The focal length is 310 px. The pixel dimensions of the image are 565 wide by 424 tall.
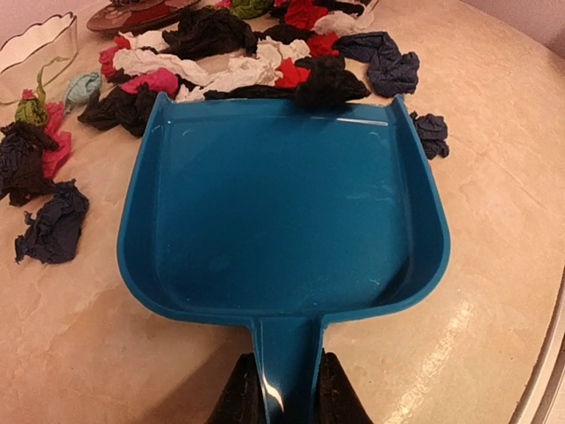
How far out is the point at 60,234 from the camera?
136mm

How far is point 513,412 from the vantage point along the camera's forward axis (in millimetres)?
97

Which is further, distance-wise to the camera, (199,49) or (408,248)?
(199,49)

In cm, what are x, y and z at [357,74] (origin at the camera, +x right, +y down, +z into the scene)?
(6.0, -11.1, 23.1)

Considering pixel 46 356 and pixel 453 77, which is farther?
pixel 453 77

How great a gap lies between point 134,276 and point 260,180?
6.4cm

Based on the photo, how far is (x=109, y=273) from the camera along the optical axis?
137 mm

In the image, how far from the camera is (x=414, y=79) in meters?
0.202

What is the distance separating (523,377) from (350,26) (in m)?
0.305

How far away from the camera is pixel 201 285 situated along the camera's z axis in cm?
11.1

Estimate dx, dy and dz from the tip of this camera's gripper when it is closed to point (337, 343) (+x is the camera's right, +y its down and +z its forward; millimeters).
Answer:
(22, 4, 28)

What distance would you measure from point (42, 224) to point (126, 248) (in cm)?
8.2

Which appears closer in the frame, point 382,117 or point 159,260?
point 159,260

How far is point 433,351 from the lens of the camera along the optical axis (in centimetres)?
11.8

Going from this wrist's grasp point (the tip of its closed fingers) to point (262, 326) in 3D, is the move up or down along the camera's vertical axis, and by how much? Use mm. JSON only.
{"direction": "up", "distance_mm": 20}

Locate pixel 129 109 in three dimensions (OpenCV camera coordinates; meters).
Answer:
(-0.096, -0.065, 0.172)

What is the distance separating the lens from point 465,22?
34.1 cm

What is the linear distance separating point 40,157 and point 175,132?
0.108 m

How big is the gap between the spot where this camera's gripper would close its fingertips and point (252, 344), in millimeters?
31

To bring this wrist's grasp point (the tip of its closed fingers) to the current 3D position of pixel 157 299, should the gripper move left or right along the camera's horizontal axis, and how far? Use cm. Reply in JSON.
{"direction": "left", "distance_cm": 4.2}

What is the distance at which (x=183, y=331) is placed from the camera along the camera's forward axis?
0.124 meters

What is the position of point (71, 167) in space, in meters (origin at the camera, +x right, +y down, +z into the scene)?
(-0.144, -0.030, 0.176)

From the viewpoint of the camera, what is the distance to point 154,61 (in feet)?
0.588

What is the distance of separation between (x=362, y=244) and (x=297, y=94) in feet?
0.250

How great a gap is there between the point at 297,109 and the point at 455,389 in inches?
5.87

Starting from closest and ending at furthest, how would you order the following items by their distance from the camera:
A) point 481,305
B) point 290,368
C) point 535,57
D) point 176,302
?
point 290,368
point 176,302
point 481,305
point 535,57

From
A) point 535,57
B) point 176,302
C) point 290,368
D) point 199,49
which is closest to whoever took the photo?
point 290,368
